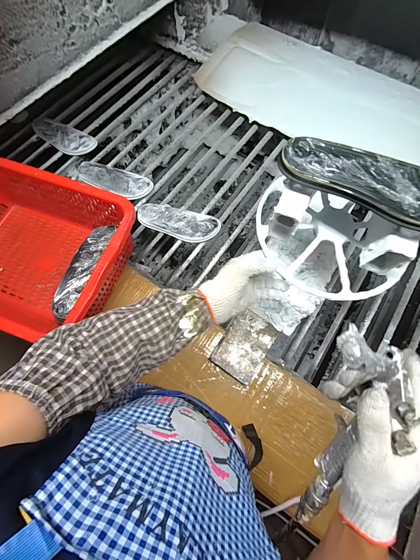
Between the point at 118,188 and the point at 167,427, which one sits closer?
the point at 167,427

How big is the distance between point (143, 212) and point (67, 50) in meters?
0.517

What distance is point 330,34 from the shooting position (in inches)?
50.95

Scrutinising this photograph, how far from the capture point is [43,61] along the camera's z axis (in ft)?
2.353

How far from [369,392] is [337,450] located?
0.096 metres

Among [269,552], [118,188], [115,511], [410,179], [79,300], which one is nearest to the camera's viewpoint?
[115,511]

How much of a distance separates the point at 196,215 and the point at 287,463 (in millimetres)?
691

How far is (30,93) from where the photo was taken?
0.736 metres

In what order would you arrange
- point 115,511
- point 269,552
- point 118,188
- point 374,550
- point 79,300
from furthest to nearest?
point 118,188 → point 79,300 → point 269,552 → point 374,550 → point 115,511

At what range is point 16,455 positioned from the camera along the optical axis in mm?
194

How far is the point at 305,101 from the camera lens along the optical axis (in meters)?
0.888

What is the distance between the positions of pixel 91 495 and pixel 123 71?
1.482 metres

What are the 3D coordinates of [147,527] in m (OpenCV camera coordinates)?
(-0.047, 0.188, 0.191)

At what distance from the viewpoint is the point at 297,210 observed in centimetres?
39.1

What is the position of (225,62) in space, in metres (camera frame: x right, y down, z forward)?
(0.062, -0.865, 1.001)

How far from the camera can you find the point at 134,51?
1.158 metres

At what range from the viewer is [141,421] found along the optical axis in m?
0.334

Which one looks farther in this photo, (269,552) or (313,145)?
(313,145)

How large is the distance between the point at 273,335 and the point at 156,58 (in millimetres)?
1318

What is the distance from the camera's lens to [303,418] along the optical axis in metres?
0.592

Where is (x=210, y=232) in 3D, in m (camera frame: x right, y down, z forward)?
(0.002, -0.145, 0.770)

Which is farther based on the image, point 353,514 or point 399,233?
point 399,233

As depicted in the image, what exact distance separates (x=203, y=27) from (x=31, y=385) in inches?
58.51
